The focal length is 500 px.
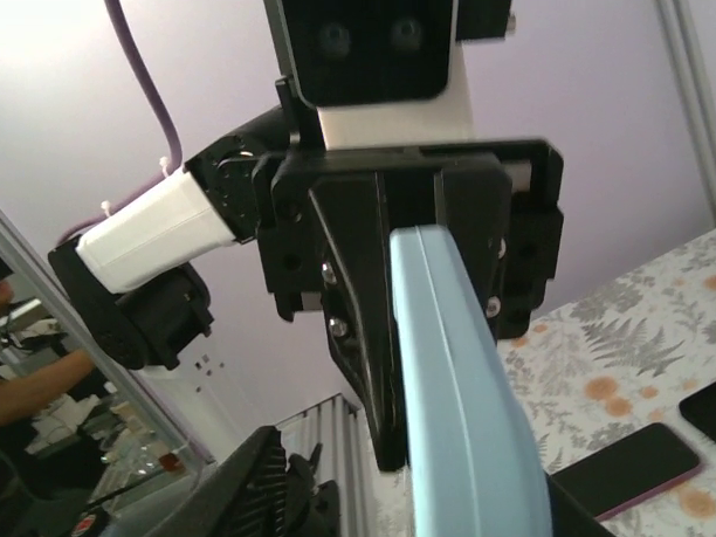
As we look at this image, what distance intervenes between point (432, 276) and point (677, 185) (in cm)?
90.4

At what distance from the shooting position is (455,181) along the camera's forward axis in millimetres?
135

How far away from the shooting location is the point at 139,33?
68.9 cm

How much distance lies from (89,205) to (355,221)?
0.76m

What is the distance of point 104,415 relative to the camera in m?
1.34

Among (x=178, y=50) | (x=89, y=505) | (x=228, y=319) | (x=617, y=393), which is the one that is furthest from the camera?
(x=89, y=505)

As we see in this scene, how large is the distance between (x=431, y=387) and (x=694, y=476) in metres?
0.55

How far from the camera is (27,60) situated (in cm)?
69.3

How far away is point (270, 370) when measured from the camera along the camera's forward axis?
2.924ft

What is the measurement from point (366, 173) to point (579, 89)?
28.84 inches

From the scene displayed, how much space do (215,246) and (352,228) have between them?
0.23 metres

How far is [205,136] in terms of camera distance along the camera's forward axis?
741 mm

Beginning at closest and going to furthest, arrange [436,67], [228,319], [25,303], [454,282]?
1. [454,282]
2. [436,67]
3. [228,319]
4. [25,303]

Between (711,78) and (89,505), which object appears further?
(89,505)

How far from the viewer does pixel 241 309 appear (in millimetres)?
845

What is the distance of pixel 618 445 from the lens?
0.53 m

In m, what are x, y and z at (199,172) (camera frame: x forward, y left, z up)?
(0.292, 0.091, 0.055)

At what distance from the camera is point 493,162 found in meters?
0.14

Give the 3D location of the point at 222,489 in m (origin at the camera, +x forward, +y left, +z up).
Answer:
(0.069, 0.019, -0.030)

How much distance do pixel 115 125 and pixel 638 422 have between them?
2.575ft

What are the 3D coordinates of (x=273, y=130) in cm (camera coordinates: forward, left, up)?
(25.7, 4.3, 7.0)

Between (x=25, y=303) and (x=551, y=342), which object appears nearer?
(x=551, y=342)

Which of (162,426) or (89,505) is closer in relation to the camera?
(162,426)
